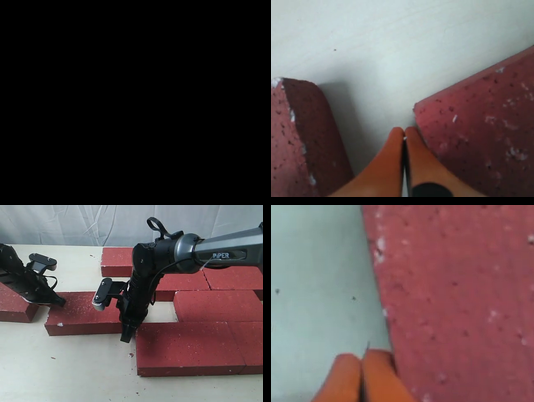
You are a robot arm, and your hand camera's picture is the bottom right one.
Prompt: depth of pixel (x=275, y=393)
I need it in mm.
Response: 149 mm.

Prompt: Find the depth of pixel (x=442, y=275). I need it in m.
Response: 0.103 m.

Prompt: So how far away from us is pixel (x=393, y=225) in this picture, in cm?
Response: 10.0 cm.

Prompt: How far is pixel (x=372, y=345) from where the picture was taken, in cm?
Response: 14.7 cm.

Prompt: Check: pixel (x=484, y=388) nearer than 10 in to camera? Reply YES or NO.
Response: YES.

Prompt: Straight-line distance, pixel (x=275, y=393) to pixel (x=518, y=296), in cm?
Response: 9.0 cm.

